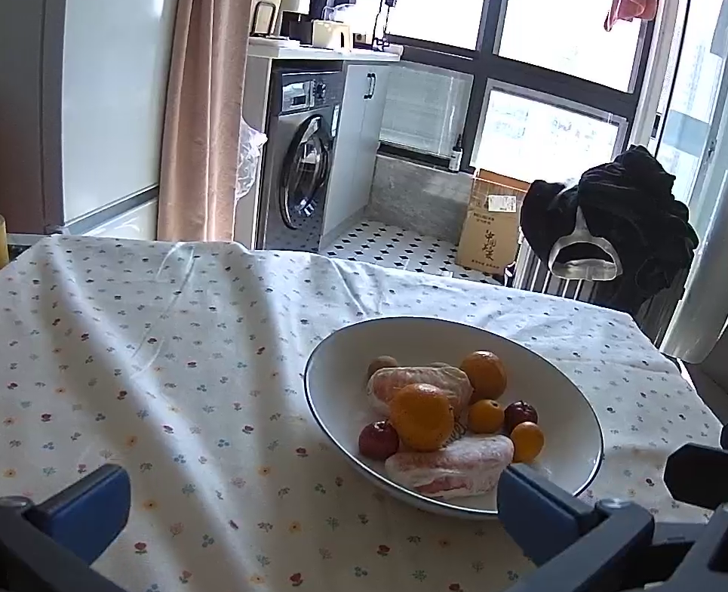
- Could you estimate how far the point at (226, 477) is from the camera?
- 31.3 cm or so.
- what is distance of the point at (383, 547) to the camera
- 28.8 cm.
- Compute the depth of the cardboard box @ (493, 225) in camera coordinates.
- It's 251.8 cm away.
